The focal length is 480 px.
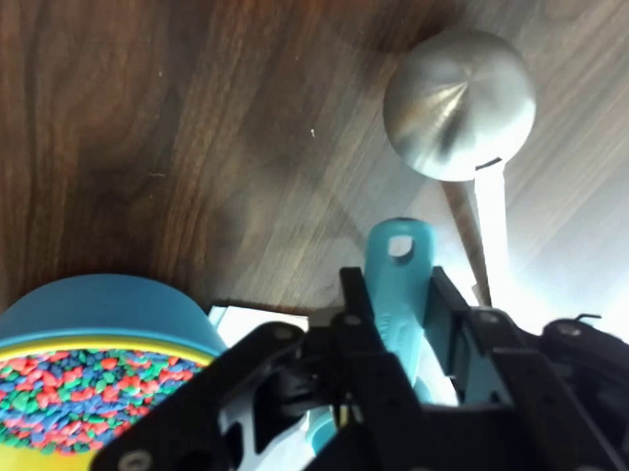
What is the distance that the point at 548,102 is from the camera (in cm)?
26.0

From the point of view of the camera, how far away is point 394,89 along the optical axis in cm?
21.3

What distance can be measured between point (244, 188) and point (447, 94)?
11.6 centimetres

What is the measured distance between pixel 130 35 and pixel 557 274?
347mm

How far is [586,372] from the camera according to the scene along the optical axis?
0.11m

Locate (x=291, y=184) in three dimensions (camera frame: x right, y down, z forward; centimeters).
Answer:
(-1.3, -2.8, 26.4)

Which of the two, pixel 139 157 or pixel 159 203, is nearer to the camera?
pixel 139 157

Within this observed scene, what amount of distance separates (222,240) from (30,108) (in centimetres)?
11.8

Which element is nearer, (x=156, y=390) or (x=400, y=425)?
(x=400, y=425)

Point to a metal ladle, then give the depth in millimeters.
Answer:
[462,105], 197 millimeters

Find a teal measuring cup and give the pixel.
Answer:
(400, 255)

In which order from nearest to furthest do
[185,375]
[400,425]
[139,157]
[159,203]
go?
[400,425]
[139,157]
[159,203]
[185,375]

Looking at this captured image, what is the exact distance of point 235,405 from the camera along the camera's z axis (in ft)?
0.32

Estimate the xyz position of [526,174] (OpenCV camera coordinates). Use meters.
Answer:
(0.130, -0.037, 0.296)

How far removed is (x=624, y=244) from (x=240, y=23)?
1.100ft

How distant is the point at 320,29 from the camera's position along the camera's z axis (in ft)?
0.68

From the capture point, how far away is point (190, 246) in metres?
0.28

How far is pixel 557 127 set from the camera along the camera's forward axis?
275 millimetres

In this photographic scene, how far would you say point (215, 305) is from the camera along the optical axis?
0.32 metres
